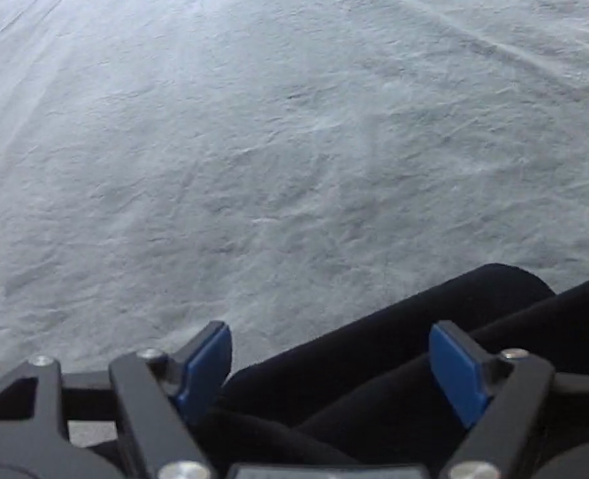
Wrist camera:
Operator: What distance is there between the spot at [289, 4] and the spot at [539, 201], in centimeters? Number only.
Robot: 30.3
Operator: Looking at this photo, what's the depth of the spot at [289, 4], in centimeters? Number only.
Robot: 41.9
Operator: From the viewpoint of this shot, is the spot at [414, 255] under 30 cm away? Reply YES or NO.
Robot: YES
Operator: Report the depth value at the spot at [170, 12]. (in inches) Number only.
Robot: 18.5
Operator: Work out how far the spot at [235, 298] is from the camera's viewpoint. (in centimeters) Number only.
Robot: 22.9
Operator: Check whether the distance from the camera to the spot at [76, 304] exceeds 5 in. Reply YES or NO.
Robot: YES
